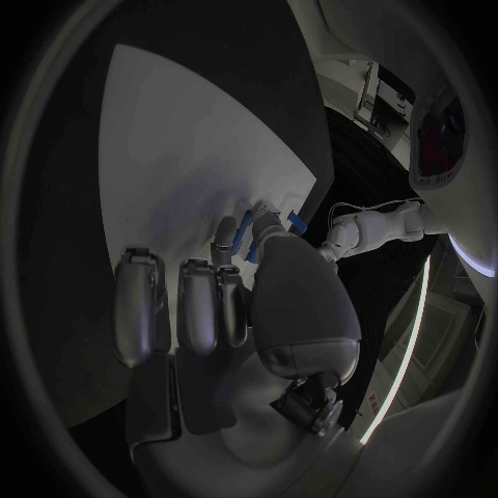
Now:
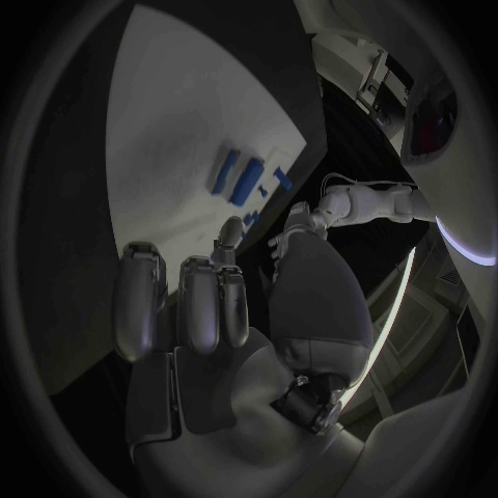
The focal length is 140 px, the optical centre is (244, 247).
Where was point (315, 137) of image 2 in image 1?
[324, 171]
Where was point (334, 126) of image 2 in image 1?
[337, 151]
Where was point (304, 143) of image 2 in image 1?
[314, 180]
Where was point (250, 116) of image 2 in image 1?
[263, 167]
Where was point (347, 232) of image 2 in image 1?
[361, 257]
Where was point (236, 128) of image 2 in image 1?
[249, 181]
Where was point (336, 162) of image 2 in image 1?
[343, 187]
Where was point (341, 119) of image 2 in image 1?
[343, 144]
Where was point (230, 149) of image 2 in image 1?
[244, 204]
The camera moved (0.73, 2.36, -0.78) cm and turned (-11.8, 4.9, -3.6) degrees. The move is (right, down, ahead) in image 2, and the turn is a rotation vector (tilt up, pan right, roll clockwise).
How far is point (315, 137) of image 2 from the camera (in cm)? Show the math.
In image 1: (324, 171)
Lens distortion: too large to triangulate
Depth by eye ≈ 34.2 cm
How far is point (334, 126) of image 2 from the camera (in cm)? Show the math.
In image 1: (337, 151)
Lens distortion: too large to triangulate
Depth by eye ≈ 92.9 cm
